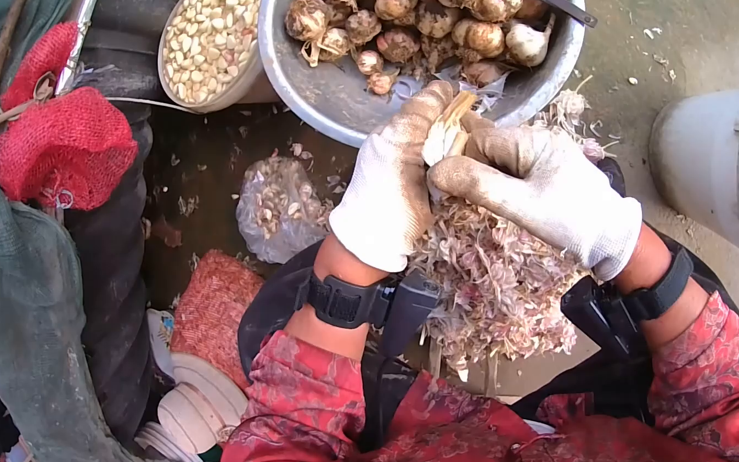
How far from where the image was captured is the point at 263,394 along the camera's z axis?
0.245 meters

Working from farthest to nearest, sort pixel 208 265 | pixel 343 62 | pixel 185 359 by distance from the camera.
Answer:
1. pixel 208 265
2. pixel 185 359
3. pixel 343 62

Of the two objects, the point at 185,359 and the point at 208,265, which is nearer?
the point at 185,359

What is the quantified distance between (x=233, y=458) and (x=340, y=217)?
0.219 metres

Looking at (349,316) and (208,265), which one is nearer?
(349,316)

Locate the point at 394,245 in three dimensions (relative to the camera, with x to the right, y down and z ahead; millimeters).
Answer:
(17, 10, 230)

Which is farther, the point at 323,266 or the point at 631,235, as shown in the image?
the point at 323,266

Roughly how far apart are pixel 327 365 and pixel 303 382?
0.025 m

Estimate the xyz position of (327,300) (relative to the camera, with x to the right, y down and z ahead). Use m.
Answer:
(-0.031, 0.049, 0.237)

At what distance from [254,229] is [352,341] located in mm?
576

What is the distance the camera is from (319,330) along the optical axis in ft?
0.805

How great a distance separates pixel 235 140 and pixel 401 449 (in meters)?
0.755

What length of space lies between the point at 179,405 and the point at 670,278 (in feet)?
2.804

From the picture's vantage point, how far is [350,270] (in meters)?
0.231

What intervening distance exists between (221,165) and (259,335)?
0.625 m

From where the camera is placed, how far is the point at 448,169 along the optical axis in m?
0.190

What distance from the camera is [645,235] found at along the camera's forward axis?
167 mm

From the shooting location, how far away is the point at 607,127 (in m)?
0.551

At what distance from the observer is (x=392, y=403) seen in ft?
1.133

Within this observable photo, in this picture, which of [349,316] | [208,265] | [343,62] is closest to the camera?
[349,316]

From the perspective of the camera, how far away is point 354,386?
258mm

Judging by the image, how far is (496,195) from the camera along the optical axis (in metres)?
0.184

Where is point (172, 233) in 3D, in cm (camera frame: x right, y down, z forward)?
(-59.1, -1.0, 88.8)
